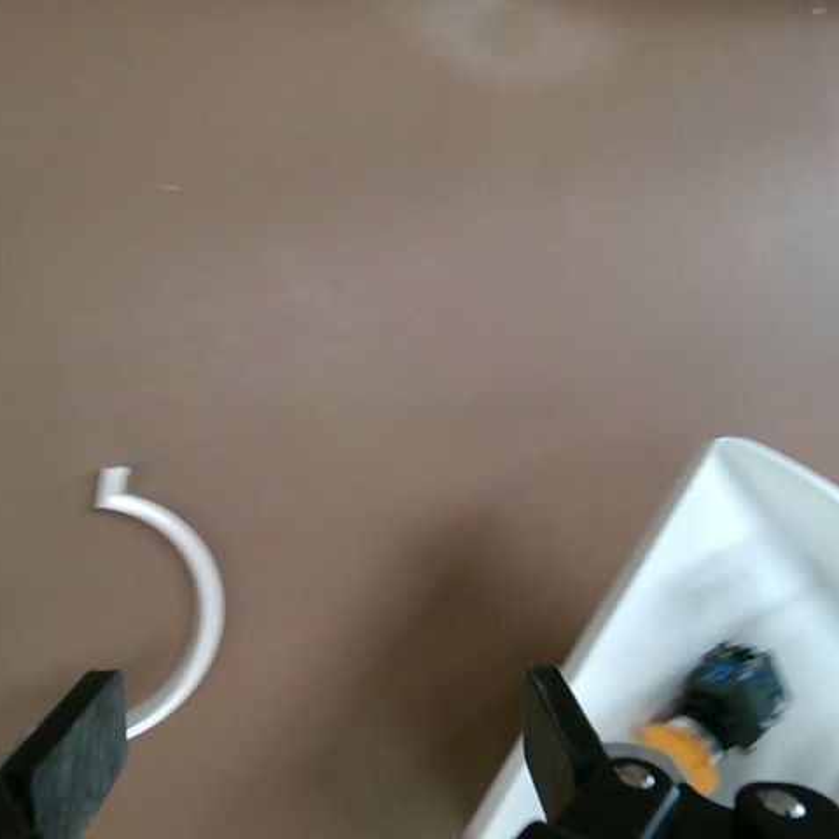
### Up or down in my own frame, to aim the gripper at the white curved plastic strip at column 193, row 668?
Shift down.

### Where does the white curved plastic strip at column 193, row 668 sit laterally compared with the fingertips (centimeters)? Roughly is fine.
Best guess: 11 centimeters left.

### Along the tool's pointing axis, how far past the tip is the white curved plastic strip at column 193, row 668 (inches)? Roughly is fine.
11 inches along the approach axis.

